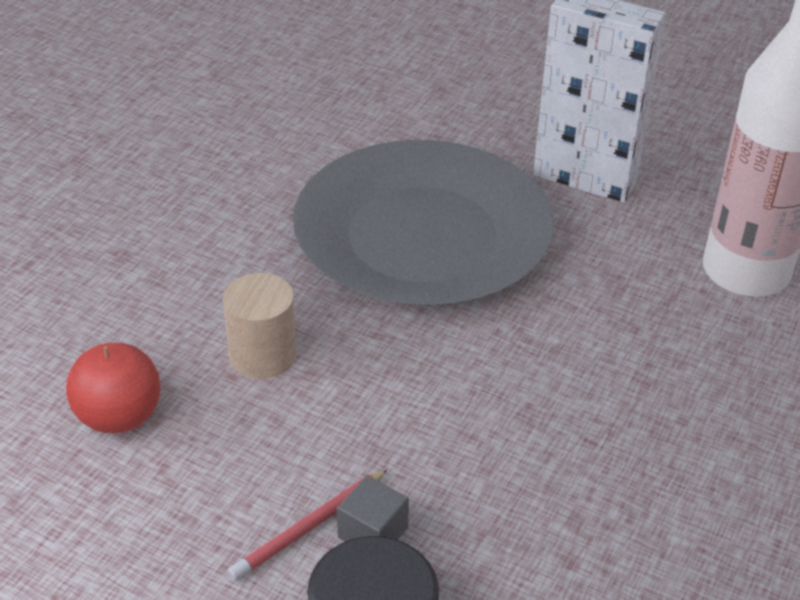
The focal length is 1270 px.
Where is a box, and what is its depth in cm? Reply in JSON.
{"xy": [597, 94], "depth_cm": 110.3}
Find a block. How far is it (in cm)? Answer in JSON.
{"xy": [372, 511], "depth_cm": 85.5}
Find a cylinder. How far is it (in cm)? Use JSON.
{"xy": [260, 325], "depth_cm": 95.4}
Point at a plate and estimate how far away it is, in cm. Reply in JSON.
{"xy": [423, 222], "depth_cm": 113.2}
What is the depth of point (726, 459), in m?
0.94
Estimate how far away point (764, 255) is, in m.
1.04
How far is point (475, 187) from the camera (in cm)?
116.3
